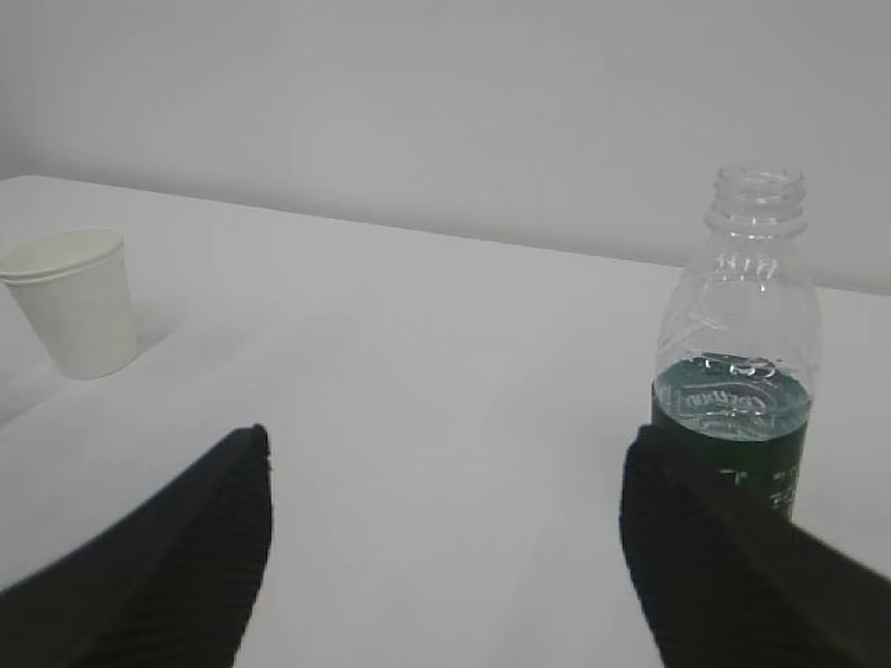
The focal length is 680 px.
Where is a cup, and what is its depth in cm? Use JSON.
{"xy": [71, 304], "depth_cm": 42.2}
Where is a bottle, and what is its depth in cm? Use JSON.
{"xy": [739, 375], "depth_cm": 24.7}
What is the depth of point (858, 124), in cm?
44.4
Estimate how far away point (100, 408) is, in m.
0.423
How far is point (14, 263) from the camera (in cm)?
43.0
